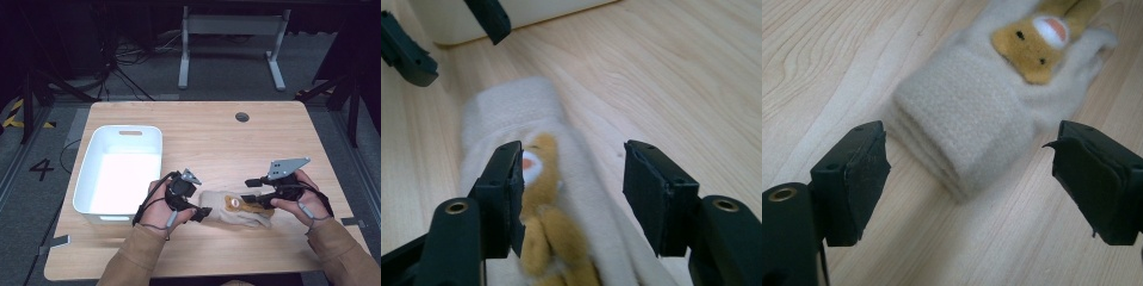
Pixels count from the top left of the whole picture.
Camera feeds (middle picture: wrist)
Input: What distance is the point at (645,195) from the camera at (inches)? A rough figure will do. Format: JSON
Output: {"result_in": 3}
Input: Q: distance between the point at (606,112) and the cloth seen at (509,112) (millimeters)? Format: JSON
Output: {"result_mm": 93}
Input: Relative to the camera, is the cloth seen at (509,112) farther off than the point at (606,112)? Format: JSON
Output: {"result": false}
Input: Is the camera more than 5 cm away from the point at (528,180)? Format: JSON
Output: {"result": true}
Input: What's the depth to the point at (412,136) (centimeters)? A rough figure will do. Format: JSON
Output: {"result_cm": 21}
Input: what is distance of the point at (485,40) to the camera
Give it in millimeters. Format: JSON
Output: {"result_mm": 282}
